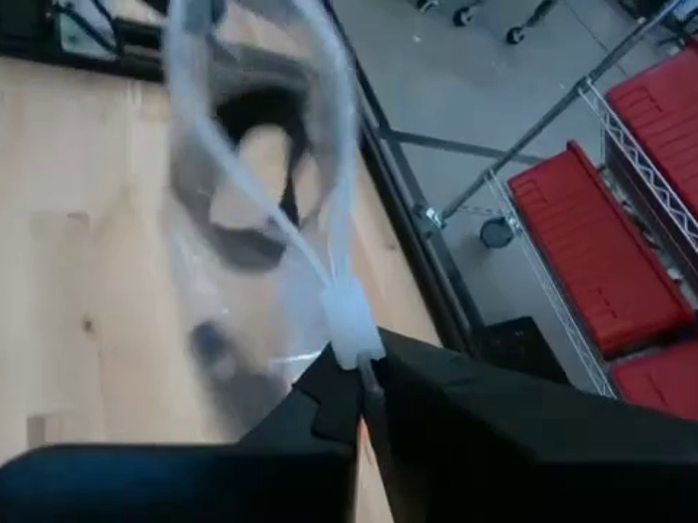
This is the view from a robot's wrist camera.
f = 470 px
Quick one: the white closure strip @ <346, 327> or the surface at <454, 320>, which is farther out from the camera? The surface at <454, 320>
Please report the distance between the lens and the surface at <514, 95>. About 294.5 centimeters
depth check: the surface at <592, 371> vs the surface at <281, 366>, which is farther The surface at <592, 371>
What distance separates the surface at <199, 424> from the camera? About 32.0 centimeters
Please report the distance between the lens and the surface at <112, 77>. About 45.0 centimeters
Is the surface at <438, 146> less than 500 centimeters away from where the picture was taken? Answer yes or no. Yes
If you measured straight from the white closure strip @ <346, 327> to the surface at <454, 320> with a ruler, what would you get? About 41.0 centimeters
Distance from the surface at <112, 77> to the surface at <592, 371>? About 118.7 centimeters
